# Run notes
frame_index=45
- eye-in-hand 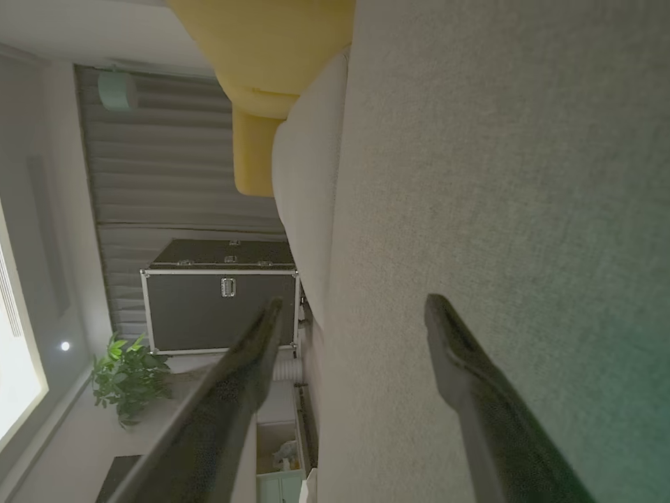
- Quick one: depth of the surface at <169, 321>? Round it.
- ~9 feet
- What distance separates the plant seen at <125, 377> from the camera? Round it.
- ~10 feet
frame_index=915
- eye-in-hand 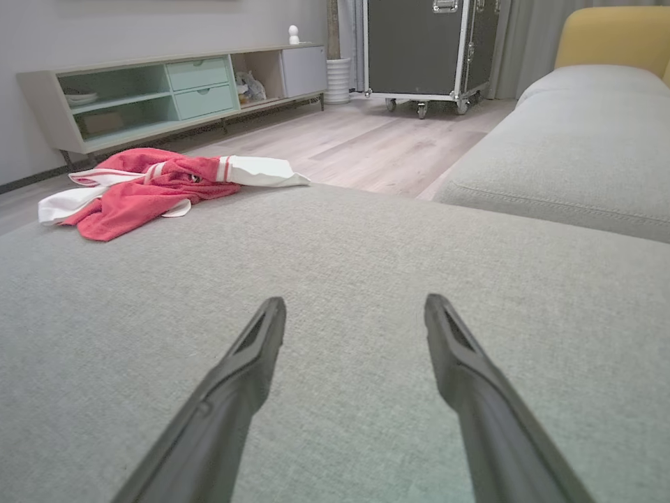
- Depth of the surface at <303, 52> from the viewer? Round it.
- ~9 feet
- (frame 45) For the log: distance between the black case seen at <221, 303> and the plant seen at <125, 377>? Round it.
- ~4 feet
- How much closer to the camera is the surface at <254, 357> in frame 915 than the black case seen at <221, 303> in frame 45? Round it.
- 9 feet
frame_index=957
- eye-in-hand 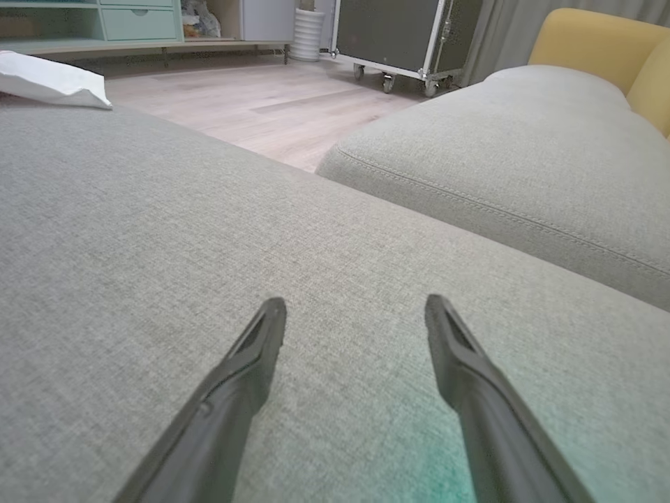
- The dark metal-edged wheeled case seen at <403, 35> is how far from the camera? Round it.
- ~7 feet
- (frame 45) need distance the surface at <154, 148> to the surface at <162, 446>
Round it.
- ~13 feet
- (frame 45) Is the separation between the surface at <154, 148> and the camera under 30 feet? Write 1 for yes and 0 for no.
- 1
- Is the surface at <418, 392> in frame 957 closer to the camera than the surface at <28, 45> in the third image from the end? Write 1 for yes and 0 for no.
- 1
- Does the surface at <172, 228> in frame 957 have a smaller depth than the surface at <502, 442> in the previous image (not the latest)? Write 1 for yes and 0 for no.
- 0
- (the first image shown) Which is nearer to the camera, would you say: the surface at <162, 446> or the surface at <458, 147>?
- the surface at <162, 446>
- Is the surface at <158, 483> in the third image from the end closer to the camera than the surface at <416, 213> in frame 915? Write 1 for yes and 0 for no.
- 1
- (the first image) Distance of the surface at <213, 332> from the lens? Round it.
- ~9 feet
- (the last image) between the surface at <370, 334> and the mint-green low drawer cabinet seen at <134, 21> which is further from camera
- the mint-green low drawer cabinet seen at <134, 21>
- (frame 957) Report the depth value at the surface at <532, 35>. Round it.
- ~9 feet
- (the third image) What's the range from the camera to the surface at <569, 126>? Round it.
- ~2 feet
